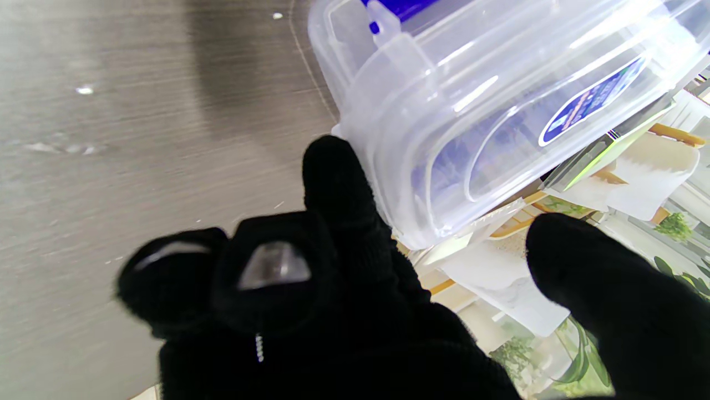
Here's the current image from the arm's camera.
Given 20cm, is the surface at 110,33 nearer the camera than that? Yes or no?
Yes
how far apart the surface at 94,168 and the surface at 501,339
(Unit: centimetres)
Roughly 49.4cm in a straight line.
Distance to the surface at 691,235 exceeds distance to the surface at 94,168 by how much (centimetres)?
Approximately 53.3cm.
Which is nearer to us in this shot, the surface at 37,326 or the surface at 107,103?
The surface at 107,103, I think.
Find the real distance, not the image one, between the surface at 37,326 and the surface at 12,146. (Unit: centimetres)
The distance is about 13.9cm.
Give the depth of the surface at 501,339 relative to the camera. (Unit: centimetres)
Depth: 43.8cm.
Estimate the camera's range to the surface at 12,146. (Unit: centimetres)
I'd say 9.8cm.
